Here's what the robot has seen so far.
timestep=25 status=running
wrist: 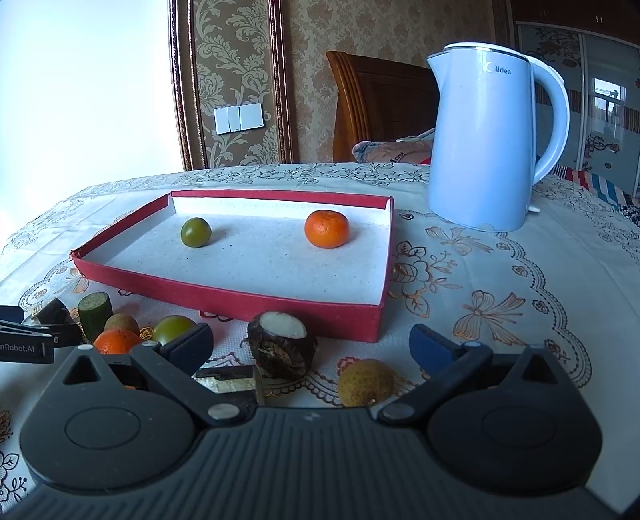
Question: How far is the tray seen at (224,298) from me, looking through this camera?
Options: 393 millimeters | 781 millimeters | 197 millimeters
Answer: 197 millimeters

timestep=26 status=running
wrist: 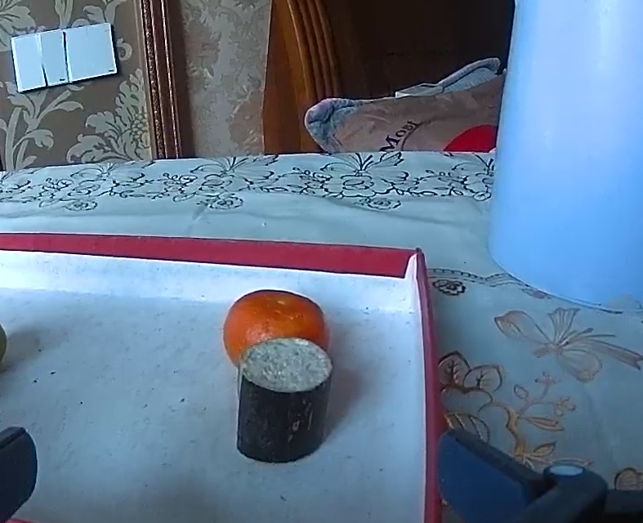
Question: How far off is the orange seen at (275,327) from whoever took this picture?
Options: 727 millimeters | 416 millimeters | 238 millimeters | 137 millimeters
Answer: 238 millimeters

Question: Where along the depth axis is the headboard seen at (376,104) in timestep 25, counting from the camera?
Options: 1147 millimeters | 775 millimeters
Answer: 1147 millimeters

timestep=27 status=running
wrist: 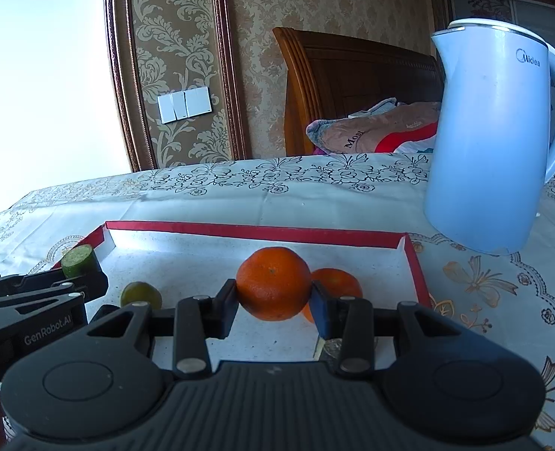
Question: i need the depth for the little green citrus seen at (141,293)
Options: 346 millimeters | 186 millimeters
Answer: 186 millimeters

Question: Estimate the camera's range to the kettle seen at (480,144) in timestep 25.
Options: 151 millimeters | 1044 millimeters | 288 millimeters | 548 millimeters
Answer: 288 millimeters

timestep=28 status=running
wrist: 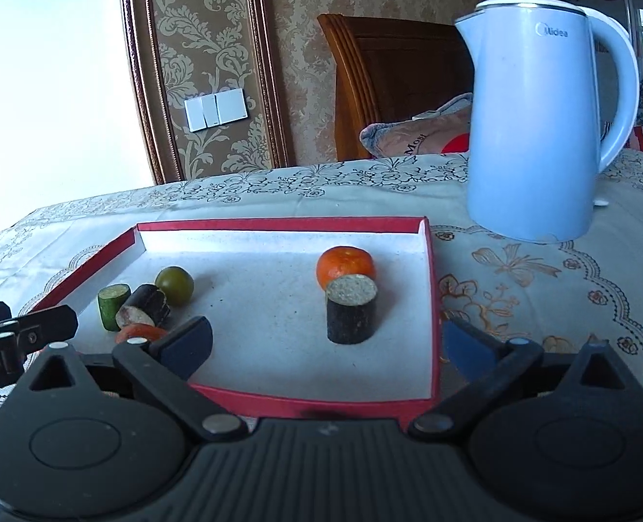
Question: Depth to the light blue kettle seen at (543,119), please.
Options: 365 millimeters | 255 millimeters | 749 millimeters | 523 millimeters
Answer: 255 millimeters

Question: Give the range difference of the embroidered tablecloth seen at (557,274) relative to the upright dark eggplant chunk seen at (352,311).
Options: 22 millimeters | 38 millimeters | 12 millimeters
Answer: 38 millimeters

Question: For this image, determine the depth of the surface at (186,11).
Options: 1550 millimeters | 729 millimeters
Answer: 729 millimeters

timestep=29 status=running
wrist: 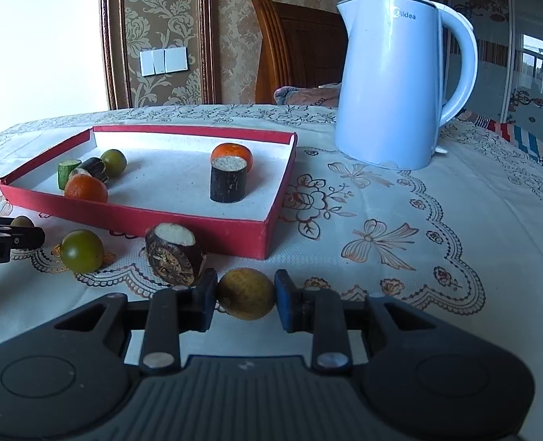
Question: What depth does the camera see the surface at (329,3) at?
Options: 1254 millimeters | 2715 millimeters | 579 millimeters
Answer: 1254 millimeters

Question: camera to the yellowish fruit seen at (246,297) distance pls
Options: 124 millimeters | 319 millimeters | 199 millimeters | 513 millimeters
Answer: 124 millimeters

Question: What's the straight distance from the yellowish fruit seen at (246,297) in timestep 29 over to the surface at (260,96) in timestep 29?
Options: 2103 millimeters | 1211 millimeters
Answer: 1211 millimeters

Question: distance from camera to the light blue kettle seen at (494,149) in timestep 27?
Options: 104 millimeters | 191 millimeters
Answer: 191 millimeters

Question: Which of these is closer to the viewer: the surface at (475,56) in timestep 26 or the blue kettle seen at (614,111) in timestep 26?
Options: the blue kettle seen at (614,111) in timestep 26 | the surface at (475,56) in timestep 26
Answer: the blue kettle seen at (614,111) in timestep 26

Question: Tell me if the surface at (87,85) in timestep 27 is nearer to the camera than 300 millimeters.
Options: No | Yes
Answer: No

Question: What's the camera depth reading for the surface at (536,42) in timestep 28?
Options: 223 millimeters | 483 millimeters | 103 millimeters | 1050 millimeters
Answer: 223 millimeters

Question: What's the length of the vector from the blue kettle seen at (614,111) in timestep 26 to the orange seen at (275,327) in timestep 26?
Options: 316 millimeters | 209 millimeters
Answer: 209 millimeters

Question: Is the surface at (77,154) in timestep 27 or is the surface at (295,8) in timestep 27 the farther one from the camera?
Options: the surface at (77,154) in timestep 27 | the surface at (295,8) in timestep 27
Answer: the surface at (295,8) in timestep 27

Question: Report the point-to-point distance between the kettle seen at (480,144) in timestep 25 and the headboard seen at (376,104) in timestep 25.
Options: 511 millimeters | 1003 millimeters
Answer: 1003 millimeters

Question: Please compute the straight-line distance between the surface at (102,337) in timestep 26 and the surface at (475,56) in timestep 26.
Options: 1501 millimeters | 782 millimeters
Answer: 1501 millimeters

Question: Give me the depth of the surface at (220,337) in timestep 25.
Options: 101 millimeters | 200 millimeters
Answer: 200 millimeters

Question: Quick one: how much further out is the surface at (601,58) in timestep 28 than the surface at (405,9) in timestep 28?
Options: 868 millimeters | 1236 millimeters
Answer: 868 millimeters

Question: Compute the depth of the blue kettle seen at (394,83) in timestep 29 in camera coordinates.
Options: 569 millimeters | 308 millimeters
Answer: 308 millimeters

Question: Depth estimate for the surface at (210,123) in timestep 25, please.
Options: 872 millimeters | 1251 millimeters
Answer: 872 millimeters

